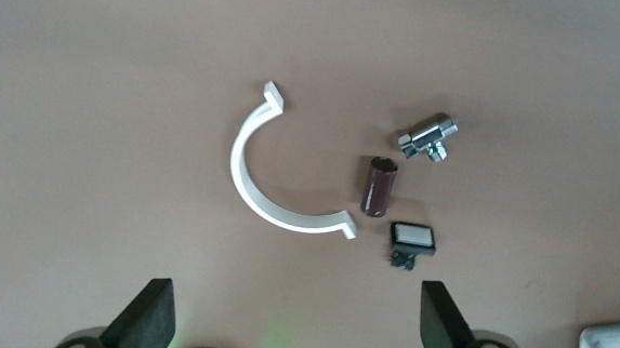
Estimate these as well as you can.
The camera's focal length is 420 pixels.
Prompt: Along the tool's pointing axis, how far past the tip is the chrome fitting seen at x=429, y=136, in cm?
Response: Approx. 26.1 centimeters

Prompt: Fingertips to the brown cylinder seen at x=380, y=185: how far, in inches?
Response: Approx. 11.3 inches

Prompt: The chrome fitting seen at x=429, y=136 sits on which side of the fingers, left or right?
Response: Right

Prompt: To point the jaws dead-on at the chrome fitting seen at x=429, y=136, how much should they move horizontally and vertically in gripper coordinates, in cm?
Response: 11.5 centimeters to the right, then 4.8 centimeters up

